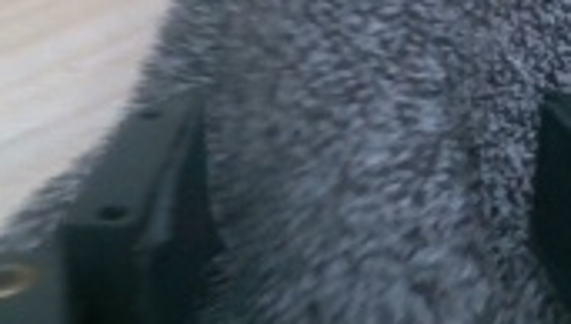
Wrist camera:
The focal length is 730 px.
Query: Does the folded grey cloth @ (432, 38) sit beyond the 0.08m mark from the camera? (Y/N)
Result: Y
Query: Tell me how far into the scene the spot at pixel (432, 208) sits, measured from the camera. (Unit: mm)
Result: 94
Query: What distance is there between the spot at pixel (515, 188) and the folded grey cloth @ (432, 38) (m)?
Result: 0.024
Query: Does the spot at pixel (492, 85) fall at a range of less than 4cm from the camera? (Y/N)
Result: N
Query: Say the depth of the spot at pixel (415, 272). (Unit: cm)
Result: 9.0
